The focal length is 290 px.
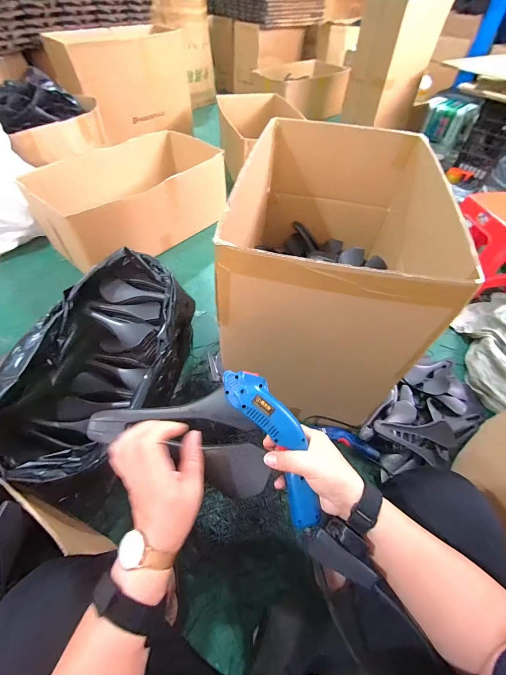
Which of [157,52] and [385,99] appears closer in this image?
[157,52]

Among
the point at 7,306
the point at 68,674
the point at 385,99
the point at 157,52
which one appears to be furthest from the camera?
the point at 385,99

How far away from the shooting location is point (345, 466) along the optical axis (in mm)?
350

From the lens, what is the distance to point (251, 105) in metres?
1.790

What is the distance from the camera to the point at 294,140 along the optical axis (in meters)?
0.807

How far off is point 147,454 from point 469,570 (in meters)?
0.351

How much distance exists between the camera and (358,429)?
84.4 centimetres

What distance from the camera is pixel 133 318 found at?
0.747 meters

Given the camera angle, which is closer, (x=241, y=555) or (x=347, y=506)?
(x=347, y=506)

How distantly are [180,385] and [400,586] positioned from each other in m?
0.769

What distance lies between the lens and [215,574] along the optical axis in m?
0.673

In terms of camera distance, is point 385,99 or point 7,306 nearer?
point 7,306

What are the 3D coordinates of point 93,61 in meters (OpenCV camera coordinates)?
(-0.804, -1.394, 1.446)

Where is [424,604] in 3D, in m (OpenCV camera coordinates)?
(0.177, 0.275, 0.295)

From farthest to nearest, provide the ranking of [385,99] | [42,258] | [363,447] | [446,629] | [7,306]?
[385,99]
[42,258]
[7,306]
[363,447]
[446,629]

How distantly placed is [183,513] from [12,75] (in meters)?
2.395

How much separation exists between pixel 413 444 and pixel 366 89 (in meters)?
2.315

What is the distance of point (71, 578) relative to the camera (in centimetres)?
37.4

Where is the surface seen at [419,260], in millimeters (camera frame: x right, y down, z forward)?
(386, -179, 664)

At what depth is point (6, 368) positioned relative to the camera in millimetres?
546

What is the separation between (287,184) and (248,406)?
805mm

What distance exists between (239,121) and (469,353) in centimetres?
186.6

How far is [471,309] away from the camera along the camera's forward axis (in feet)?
3.894
